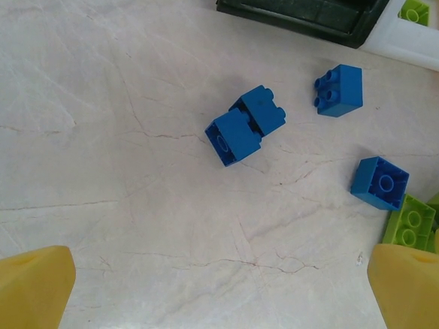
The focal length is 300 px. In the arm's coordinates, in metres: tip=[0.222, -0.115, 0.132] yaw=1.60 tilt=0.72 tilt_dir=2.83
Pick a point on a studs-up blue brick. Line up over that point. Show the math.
Studs-up blue brick: at (338, 90)
Going straight down, the gripper lands at: (172, 236)
Error right in the picture ≈ 0.116 m
Error up in the picture ≈ 0.104 m
Picture right, in the arm's axes = (cos(yaw), sin(yaw)) = (cos(1.60), sin(1.60)) = (-0.029, 1.000)
Picture up, in the arm's axes = (-sin(yaw), cos(yaw)) = (-1.000, -0.029)
Move = error right × picture right + error up × picture up = 0.116 × (-0.029, 1.000) + 0.104 × (-1.000, -0.029) = (-0.107, 0.113) m
Target = tip + move = (0.222, -0.115) + (-0.107, 0.113) = (0.115, -0.002) m
Distance to move = √((-0.107)² + 0.113²) = 0.156 m
Lined up to begin with (within 0.02 m)? 0.156 ≥ 0.02, so no
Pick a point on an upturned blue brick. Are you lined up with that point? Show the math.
Upturned blue brick: at (380, 182)
Going straight down, the gripper lands at: (172, 236)
Error right in the picture ≈ 0.153 m
Error up in the picture ≈ 0.037 m
Picture right, in the arm's axes = (cos(yaw), sin(yaw)) = (cos(1.60), sin(1.60)) = (-0.029, 1.000)
Picture up, in the arm's axes = (-sin(yaw), cos(yaw)) = (-1.000, -0.029)
Move = error right × picture right + error up × picture up = 0.153 × (-0.029, 1.000) + 0.037 × (-1.000, -0.029) = (-0.041, 0.152) m
Target = tip + move = (0.222, -0.115) + (-0.041, 0.152) = (0.181, 0.037) m
Distance to move = √((-0.041)² + 0.152²) = 0.157 m
Lined up (within 0.02 m)? 0.157 ≥ 0.02, so no
